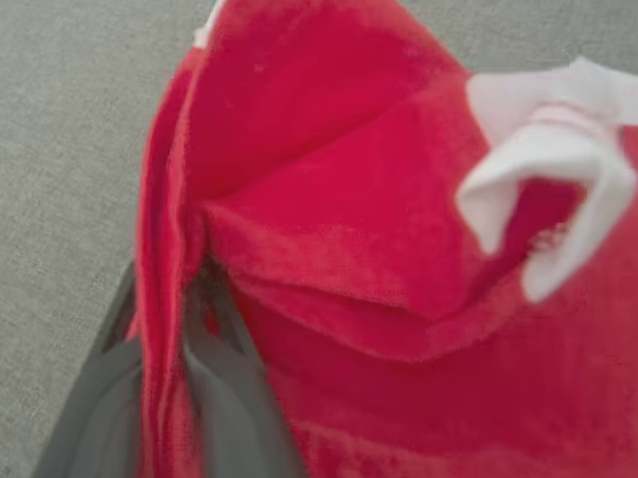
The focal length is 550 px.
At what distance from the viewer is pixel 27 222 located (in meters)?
0.192

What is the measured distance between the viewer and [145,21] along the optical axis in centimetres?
23.9

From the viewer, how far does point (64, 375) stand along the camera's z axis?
0.519ft

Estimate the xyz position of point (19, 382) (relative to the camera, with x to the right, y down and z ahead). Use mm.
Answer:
(-95, 46, 161)

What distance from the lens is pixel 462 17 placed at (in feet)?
0.666

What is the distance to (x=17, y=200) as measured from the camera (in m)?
0.199

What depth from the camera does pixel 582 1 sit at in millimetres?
198

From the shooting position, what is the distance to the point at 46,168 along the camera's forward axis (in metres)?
0.204

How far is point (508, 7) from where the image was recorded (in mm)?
202

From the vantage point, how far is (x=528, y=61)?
18.6 centimetres
